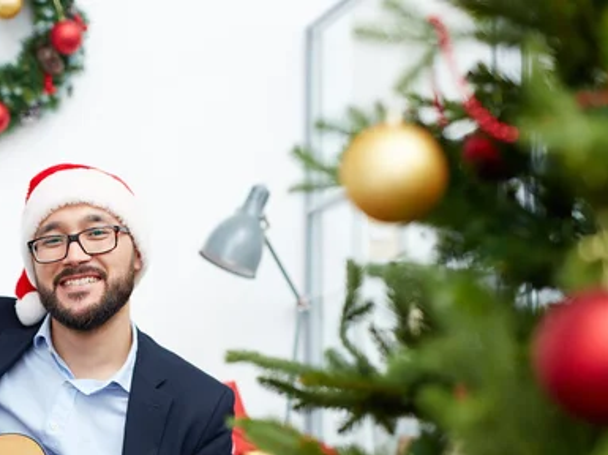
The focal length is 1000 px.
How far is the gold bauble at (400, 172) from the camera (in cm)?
71.5
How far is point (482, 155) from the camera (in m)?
0.780
